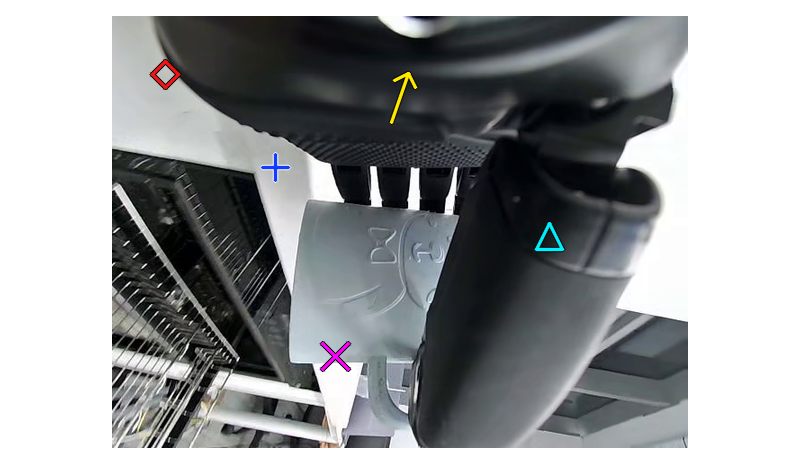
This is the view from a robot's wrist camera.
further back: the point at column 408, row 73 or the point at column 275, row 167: The point at column 275, row 167.
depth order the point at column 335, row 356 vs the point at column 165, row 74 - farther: The point at column 165, row 74.
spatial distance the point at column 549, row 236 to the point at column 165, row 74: 271 mm.
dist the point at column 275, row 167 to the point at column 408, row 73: 184 mm.
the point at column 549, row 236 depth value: 40 mm.
